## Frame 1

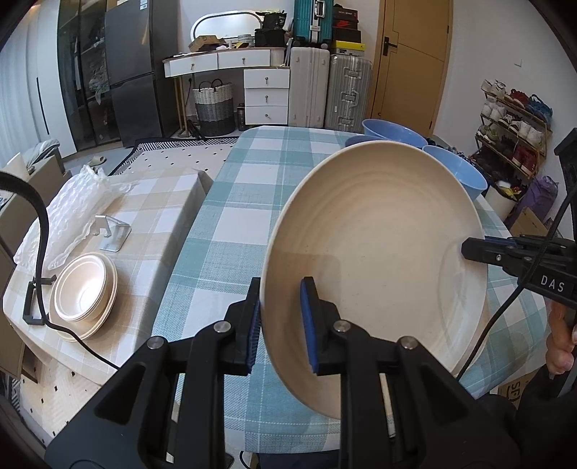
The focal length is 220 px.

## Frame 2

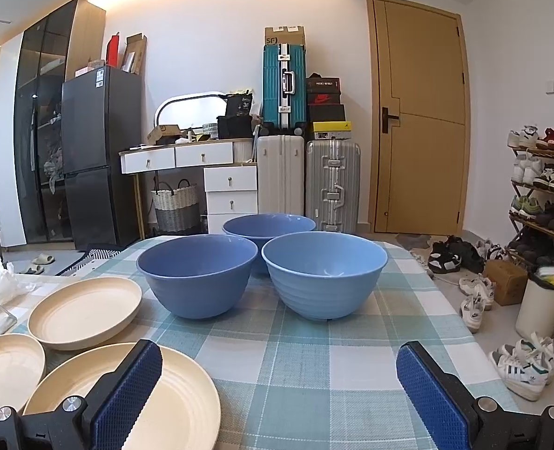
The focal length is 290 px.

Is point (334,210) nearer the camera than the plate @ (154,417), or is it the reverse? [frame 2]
The plate @ (154,417)

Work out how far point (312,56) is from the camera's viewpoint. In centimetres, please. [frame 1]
164.3 centimeters

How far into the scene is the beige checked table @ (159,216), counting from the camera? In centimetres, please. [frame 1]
56.9 centimeters

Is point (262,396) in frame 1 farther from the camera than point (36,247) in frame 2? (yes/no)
No

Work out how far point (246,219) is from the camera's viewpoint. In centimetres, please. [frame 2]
61.7 centimeters

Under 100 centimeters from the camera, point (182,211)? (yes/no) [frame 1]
Yes

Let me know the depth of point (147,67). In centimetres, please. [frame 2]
221.0 centimeters

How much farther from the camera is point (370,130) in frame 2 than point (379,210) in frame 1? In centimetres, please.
210.2 centimeters

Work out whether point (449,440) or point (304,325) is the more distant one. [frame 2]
Point (304,325)

